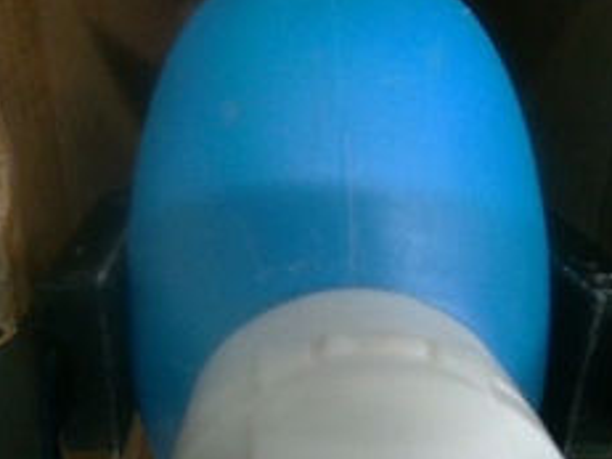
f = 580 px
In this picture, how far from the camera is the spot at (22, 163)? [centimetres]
7.7 cm
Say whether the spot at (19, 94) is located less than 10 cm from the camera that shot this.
yes
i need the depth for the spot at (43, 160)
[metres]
0.085 m
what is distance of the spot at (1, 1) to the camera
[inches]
2.8 in
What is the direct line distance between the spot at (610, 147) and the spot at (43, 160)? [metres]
0.097 m
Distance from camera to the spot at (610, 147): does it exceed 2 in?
yes
